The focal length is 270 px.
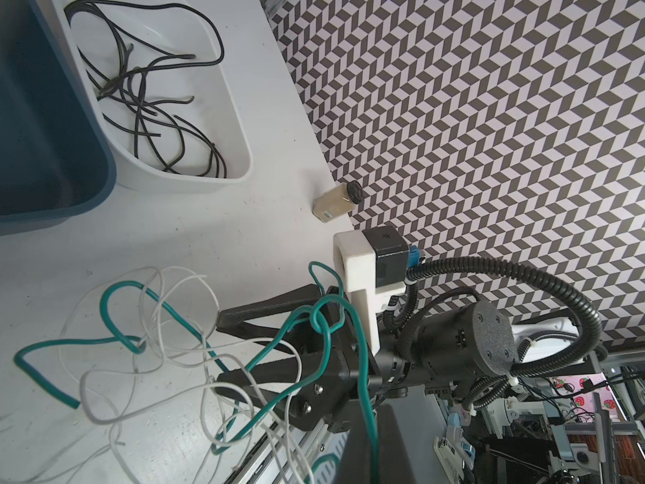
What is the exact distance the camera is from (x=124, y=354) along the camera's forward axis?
0.30 m

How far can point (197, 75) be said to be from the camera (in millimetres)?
454

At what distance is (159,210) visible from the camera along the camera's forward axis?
0.38 meters

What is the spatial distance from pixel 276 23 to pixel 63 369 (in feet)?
2.51

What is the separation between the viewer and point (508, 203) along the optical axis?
528 millimetres

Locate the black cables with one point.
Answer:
(140, 105)

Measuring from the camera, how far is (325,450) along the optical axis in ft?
1.30

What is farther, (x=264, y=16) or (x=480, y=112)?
(x=264, y=16)

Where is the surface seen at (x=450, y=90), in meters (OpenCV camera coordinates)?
(0.271, -0.294, 0.551)

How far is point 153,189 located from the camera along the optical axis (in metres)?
0.37

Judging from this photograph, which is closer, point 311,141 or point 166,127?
point 166,127

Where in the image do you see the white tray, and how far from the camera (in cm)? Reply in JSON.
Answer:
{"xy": [240, 138], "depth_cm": 43.6}

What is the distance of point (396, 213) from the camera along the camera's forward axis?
2.194 ft

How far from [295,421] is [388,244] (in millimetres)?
144

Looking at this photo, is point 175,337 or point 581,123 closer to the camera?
point 175,337

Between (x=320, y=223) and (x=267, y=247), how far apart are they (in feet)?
0.61

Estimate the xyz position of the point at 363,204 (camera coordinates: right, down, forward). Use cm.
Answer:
(11.6, -8.8, 70.9)

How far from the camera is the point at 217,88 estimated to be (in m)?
0.45

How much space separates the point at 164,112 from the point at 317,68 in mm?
417
